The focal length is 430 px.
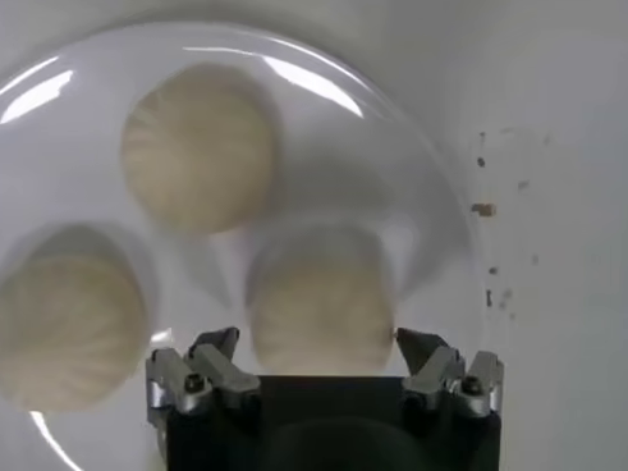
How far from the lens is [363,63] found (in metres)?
0.253

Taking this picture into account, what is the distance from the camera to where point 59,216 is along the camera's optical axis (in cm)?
22.2

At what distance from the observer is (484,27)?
0.873 feet

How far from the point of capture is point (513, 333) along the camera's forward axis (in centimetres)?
26.7

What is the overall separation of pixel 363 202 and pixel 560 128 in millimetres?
140

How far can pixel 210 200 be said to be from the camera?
213 millimetres

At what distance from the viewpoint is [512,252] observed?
0.881ft

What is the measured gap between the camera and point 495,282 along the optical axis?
265 mm

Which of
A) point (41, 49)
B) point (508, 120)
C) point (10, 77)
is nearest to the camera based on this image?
point (10, 77)

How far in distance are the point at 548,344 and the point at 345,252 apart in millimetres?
148

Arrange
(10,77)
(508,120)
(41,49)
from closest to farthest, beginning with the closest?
(10,77)
(41,49)
(508,120)

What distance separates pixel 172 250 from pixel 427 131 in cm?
16.6

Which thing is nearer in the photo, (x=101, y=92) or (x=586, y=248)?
(x=101, y=92)

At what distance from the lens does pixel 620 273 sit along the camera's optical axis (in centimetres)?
28.4

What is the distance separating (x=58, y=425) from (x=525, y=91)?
1.114 feet

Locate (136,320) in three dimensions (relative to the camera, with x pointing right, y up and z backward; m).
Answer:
(-0.095, -0.045, -0.222)

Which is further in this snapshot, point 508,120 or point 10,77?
point 508,120

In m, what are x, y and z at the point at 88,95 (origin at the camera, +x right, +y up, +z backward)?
(-0.116, 0.072, -0.215)

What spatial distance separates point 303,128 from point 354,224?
0.202ft

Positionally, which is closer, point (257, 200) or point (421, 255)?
point (257, 200)

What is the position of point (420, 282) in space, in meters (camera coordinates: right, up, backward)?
(0.062, -0.027, -0.251)

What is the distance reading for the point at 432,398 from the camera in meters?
0.148

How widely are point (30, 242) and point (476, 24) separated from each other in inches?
11.36
